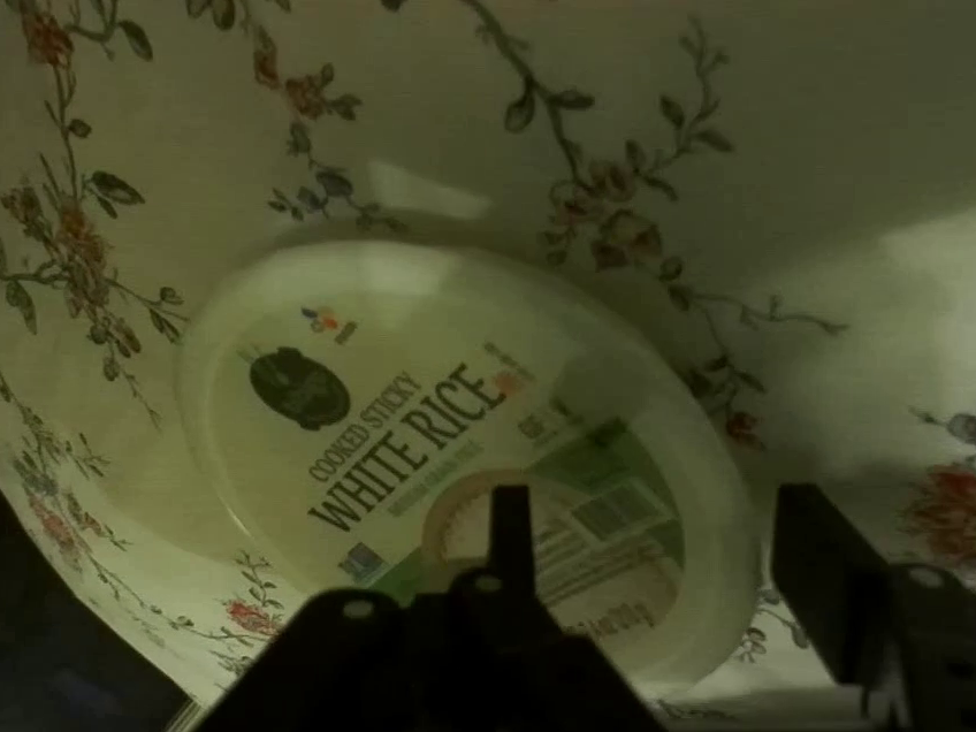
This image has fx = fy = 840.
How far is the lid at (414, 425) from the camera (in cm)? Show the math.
True size ≈ 13.5 cm
Endpoints: (179, 360), (755, 521)
Apparent size = sqrt((755 - 179)^2 + (521 - 360)^2) = 598 px
Depth = focal length * true size / apparent size = 840 * 13.5 / 598 = 19.0 cm
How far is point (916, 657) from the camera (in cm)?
9.9
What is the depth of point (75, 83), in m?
0.191
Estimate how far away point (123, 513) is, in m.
0.297
